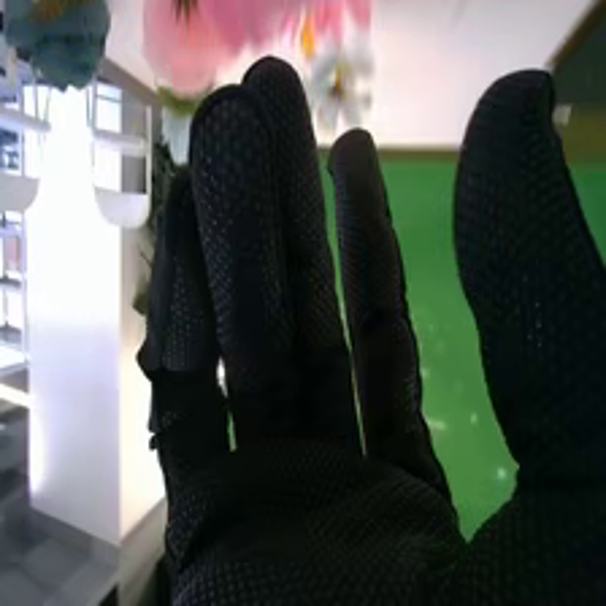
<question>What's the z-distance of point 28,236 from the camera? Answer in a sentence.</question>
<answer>The estimated depth of point 28,236 from the camera is 2.84 m.</answer>
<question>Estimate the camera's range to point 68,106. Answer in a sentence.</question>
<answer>The distance from the camera to point 68,106 is 2.69 m.</answer>
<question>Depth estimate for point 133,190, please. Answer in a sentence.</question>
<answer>Point 133,190 lies at roughly 2.70 m from the camera.</answer>
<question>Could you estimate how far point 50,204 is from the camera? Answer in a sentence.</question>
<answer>From the viewpoint of this photo, point 50,204 is 2.77 m away.</answer>
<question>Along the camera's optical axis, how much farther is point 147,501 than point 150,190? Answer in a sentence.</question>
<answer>The front-to-back separation from point 150,190 back to point 147,501 is 0.43 m.</answer>
